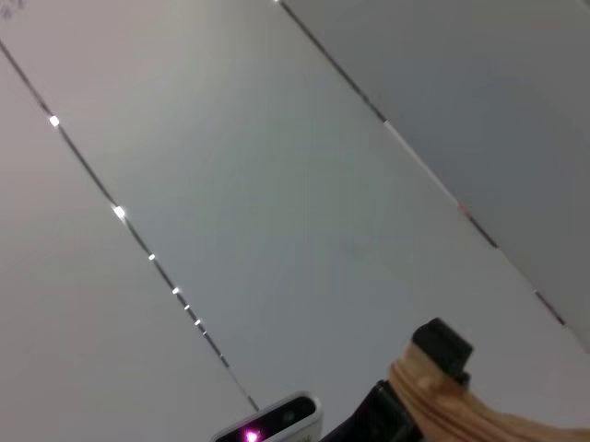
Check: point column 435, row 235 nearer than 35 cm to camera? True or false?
False
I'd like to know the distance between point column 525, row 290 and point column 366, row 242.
Approx. 23.3 cm
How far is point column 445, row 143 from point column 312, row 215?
Approx. 21.2 cm
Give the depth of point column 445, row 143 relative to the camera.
Approx. 77.6 cm
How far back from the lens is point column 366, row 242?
Approx. 80.8 cm
